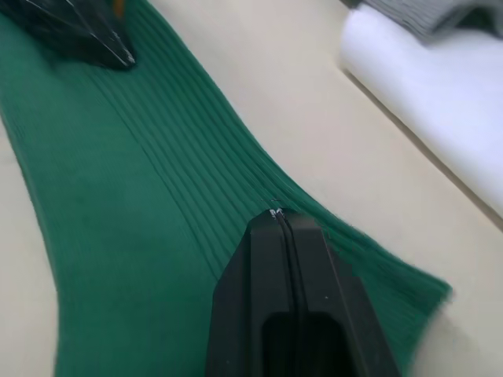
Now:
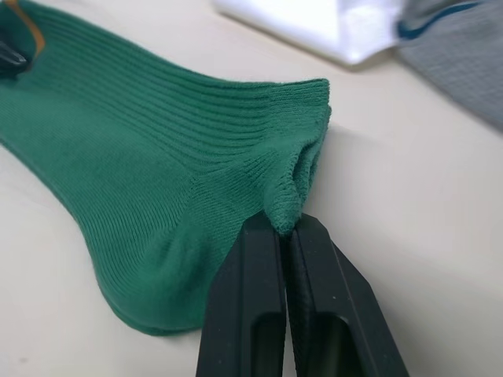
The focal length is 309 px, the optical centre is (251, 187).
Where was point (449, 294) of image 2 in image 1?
out of view
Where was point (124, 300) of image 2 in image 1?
out of view
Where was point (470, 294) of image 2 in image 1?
out of view
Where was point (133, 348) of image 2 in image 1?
out of view
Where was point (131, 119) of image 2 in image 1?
[209, 203]
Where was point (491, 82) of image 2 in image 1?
out of view
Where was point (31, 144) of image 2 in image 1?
[68, 188]
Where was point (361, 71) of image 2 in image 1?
out of view
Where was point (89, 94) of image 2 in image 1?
[161, 136]
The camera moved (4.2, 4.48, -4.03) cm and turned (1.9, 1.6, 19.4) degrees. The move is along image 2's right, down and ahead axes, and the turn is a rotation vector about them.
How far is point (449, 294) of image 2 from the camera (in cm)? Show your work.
In image 1: out of view, so can't triangulate
Depth by eye ≈ 9.2 cm
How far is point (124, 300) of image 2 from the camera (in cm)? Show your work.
In image 1: out of view, so can't triangulate
Depth by eye ≈ 9.4 cm
